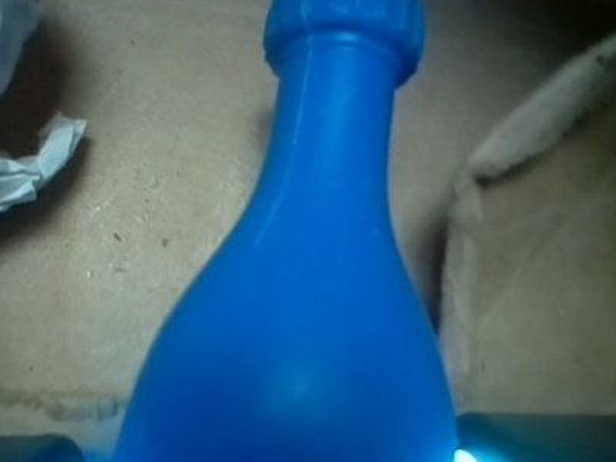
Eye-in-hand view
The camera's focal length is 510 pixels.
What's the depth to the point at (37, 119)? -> approx. 6.5 centimeters
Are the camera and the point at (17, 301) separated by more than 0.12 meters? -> no
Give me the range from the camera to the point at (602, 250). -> approx. 7.7 centimeters
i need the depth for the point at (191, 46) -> approx. 7.3 centimeters
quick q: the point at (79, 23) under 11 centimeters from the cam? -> yes
